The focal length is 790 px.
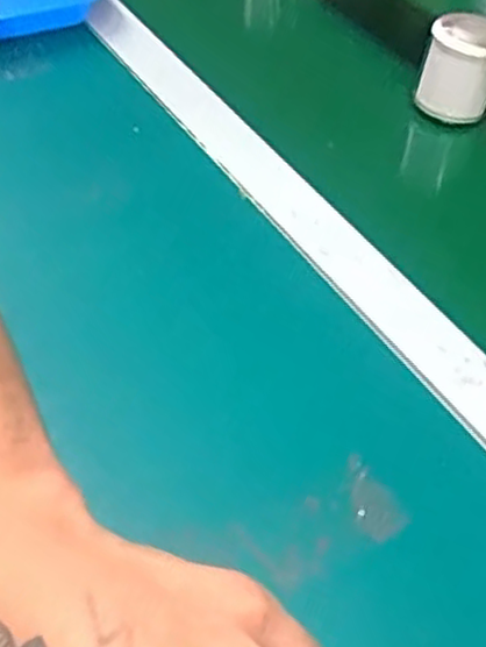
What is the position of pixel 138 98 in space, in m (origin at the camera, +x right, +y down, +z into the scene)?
(-0.080, -0.172, 0.611)

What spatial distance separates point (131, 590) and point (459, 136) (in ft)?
1.575

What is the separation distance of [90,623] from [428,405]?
25.4 centimetres

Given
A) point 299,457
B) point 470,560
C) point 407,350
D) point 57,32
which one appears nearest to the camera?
point 470,560

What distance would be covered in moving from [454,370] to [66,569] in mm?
273

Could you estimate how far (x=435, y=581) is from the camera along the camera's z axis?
0.357 m

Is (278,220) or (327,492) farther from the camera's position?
(278,220)

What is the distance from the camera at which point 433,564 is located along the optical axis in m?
0.362

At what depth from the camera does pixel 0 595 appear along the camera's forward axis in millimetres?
225

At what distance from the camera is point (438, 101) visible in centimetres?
59.7

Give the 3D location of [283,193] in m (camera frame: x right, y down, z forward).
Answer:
(0.026, -0.086, 0.534)

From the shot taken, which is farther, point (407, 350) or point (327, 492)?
point (407, 350)

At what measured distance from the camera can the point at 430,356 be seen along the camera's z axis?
44.8 centimetres

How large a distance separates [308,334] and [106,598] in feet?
0.871

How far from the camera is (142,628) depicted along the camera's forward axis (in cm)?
22.4

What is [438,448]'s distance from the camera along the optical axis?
15.85 inches

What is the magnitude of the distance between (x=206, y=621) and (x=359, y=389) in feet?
0.722

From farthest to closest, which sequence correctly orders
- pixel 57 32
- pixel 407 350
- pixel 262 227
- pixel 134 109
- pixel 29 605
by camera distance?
pixel 57 32 > pixel 134 109 > pixel 262 227 > pixel 407 350 > pixel 29 605

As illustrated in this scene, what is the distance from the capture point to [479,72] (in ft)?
1.869

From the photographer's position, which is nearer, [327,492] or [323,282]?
[327,492]

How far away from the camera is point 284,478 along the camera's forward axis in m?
0.404

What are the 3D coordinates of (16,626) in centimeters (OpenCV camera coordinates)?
(-6.5, 8.7, 22.1)

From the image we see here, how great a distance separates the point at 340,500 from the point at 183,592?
0.516 ft
